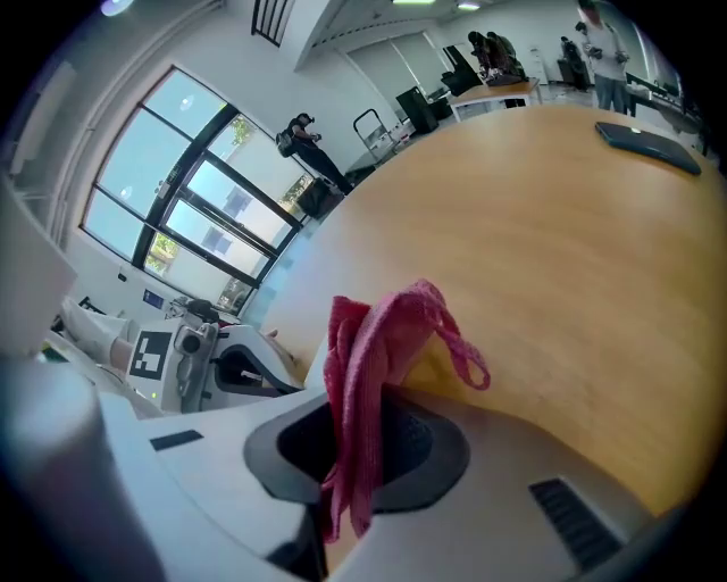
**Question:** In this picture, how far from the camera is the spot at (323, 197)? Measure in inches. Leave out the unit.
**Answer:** 114.6

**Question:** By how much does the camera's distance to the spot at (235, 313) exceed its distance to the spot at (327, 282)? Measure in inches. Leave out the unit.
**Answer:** 124.1

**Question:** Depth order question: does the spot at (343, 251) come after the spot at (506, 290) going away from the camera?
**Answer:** yes

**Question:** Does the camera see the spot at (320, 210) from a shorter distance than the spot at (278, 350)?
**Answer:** no

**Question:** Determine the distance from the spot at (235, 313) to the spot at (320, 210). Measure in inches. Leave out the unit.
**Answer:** 115.0

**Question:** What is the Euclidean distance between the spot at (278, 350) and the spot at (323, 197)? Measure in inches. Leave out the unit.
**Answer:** 135.0

